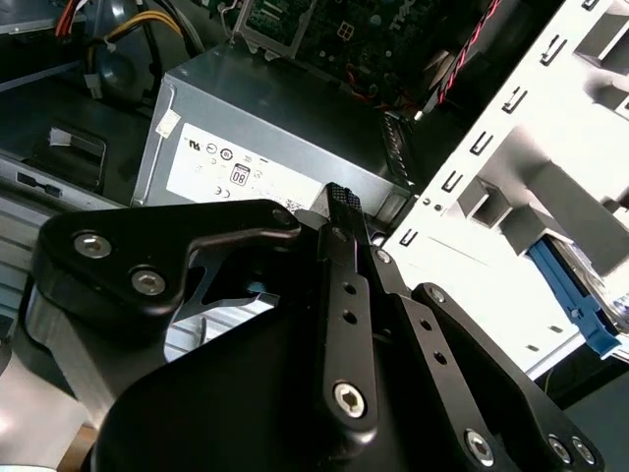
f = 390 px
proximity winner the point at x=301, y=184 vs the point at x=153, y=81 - The point at x=301, y=184.
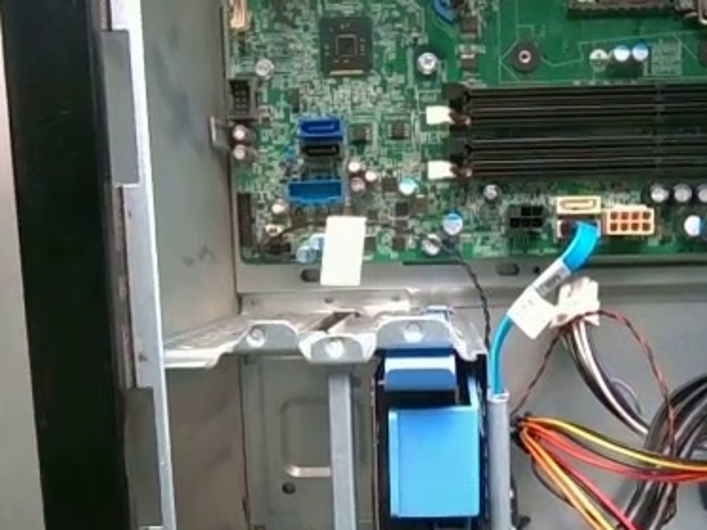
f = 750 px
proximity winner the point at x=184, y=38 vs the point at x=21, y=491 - The point at x=184, y=38.
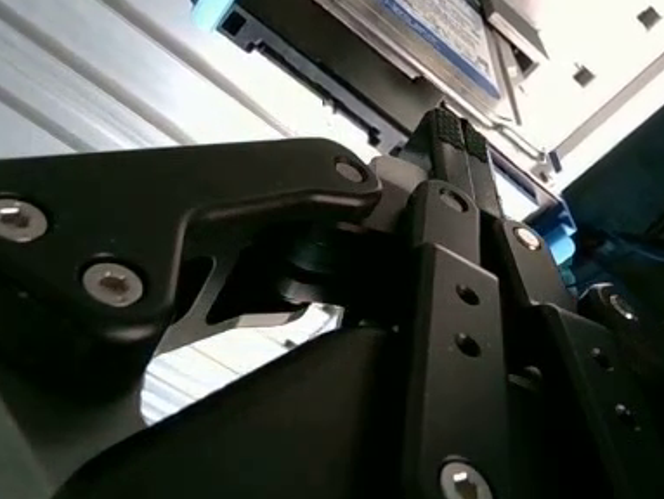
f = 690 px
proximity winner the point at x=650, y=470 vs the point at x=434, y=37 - The point at x=650, y=470.
